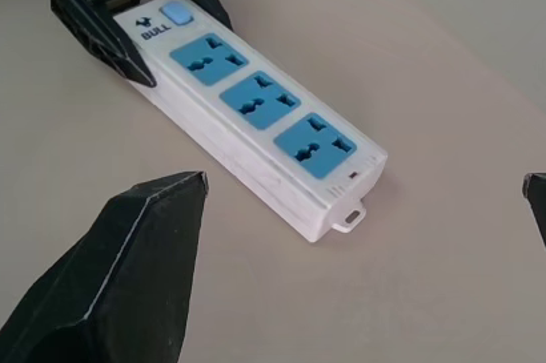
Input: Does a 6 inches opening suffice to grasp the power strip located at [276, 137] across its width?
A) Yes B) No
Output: A) Yes
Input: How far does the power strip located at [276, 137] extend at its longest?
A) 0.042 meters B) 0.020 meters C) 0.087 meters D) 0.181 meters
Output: D) 0.181 meters
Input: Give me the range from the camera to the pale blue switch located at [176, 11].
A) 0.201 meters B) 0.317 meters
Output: B) 0.317 meters
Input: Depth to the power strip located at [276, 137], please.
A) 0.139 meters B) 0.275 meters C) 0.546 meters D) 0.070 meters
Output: B) 0.275 meters
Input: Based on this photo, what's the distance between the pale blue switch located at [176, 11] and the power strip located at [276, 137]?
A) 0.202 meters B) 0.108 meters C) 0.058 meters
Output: B) 0.108 meters
